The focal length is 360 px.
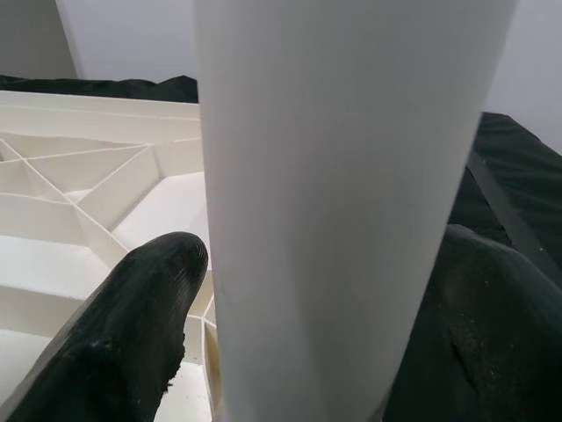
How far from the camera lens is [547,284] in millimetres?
65

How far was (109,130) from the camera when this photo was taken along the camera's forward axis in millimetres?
311

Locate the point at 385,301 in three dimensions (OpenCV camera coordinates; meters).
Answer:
(0.019, 0.017, 0.062)

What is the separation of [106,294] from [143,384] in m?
0.018

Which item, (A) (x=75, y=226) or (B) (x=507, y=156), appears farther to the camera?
(B) (x=507, y=156)

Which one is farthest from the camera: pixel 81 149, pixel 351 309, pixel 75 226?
pixel 81 149

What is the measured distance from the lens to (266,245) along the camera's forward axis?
2.37 inches

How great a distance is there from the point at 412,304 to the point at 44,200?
0.235 m

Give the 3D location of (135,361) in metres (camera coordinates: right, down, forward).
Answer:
(-0.025, 0.026, 0.061)

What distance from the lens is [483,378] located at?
0.068 metres

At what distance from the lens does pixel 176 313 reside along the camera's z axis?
76mm

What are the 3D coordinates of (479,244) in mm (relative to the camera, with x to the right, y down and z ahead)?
(44, 8, 77)

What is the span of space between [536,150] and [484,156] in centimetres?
7.1

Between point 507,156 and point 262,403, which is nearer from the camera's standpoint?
point 262,403

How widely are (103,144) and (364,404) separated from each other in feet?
0.991

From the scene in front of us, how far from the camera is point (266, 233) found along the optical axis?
5.9 centimetres

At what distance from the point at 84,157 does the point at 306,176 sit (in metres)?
0.260

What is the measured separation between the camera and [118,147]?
1.005 feet

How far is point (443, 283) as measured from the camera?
81mm

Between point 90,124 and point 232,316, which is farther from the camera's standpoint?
point 90,124

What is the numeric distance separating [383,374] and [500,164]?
36.6 centimetres

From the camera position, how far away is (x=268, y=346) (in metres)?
0.069

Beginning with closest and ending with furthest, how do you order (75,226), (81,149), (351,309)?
(351,309) < (75,226) < (81,149)
